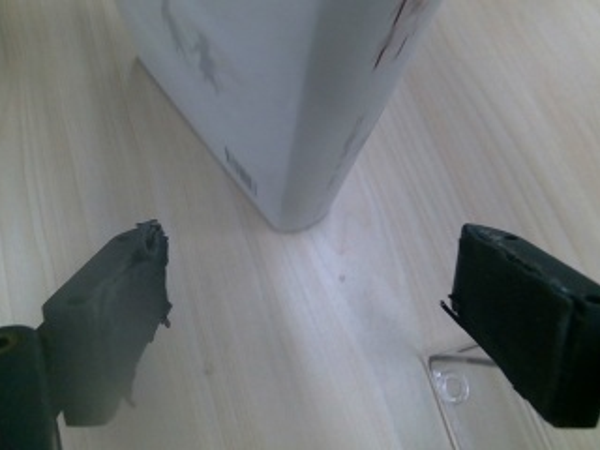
- distance camera to the spot at (x=488, y=139): 26.2 centimeters
- the spot at (x=233, y=237) ↔ the book seen at (x=270, y=92) distance: 10.7 centimeters
- the book seen at (x=270, y=92) range from camera: 13.6 centimeters
- line length the spot at (x=488, y=139) to the spot at (x=23, y=261): 28.1 centimeters
- 3D dist the spot at (x=107, y=147) to the spot at (x=62, y=269): 7.5 centimeters
